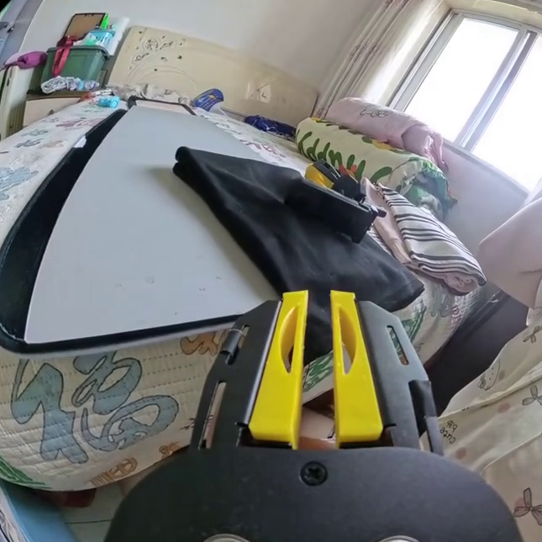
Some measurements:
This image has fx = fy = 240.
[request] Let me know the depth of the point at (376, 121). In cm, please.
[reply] roughly 140.5 cm
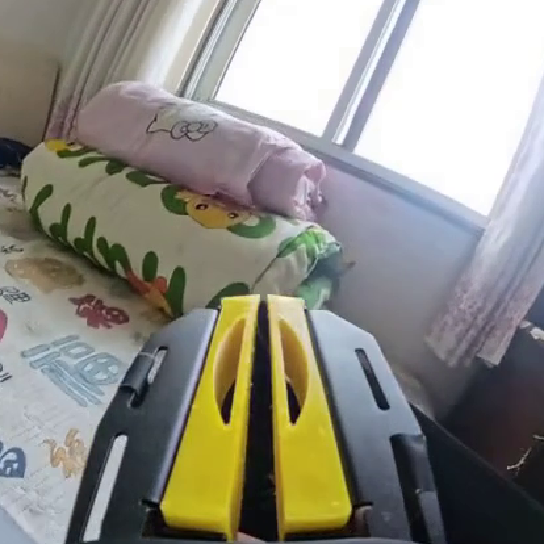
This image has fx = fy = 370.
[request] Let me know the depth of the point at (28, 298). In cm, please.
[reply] roughly 86.0 cm
